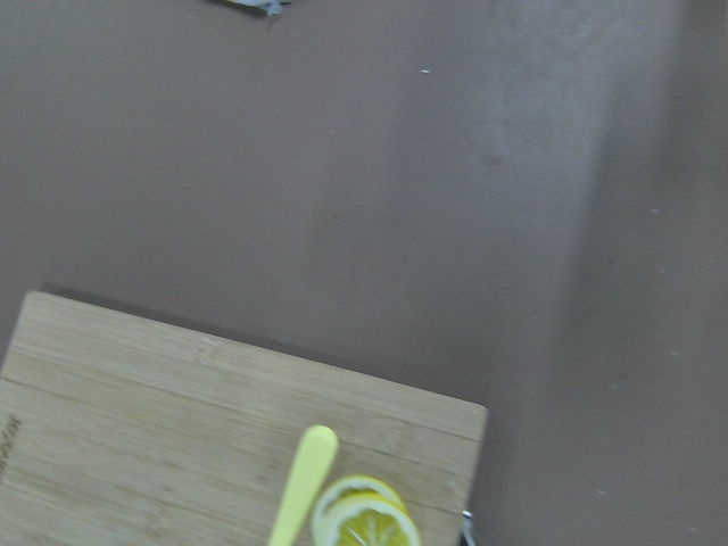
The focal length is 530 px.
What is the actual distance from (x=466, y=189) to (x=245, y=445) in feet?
0.731

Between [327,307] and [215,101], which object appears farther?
[215,101]

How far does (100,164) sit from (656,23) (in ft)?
1.356

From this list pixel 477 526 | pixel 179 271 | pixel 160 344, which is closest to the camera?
pixel 477 526

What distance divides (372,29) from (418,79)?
0.053 m

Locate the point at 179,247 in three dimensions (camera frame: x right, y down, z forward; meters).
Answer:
(-0.135, -0.017, 0.382)

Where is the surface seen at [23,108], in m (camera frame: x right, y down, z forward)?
(-0.273, -0.130, 0.417)

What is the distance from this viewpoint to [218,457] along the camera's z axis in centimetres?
33.5

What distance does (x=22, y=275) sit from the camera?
0.395 metres

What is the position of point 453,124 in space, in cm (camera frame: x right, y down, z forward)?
(6.1, -10.3, 36.8)

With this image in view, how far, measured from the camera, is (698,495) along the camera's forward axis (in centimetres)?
31.3

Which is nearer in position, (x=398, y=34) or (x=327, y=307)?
(x=327, y=307)

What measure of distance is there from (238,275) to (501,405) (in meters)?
0.198

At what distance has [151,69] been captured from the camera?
40.6 cm

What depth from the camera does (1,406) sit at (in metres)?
0.360

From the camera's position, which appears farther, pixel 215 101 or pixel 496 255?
pixel 215 101

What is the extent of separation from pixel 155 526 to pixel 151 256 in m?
0.181

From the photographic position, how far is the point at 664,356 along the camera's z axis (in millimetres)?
327

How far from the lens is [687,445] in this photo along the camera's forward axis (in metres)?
0.318

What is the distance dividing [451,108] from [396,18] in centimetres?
8.2

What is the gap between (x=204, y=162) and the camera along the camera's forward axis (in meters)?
0.389

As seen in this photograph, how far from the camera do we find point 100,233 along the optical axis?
39.2 cm

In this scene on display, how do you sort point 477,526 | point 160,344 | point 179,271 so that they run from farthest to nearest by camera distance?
1. point 179,271
2. point 160,344
3. point 477,526
